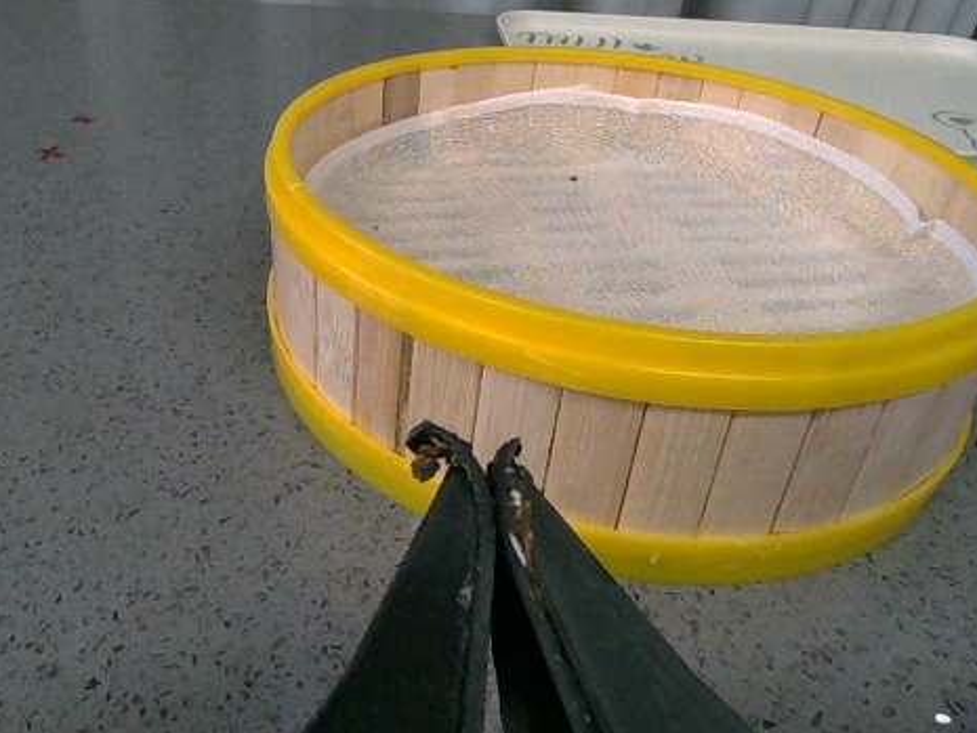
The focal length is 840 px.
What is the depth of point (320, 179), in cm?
27.4
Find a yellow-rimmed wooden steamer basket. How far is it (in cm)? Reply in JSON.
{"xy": [704, 454], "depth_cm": 17.4}
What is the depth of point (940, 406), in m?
0.187
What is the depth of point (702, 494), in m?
0.180
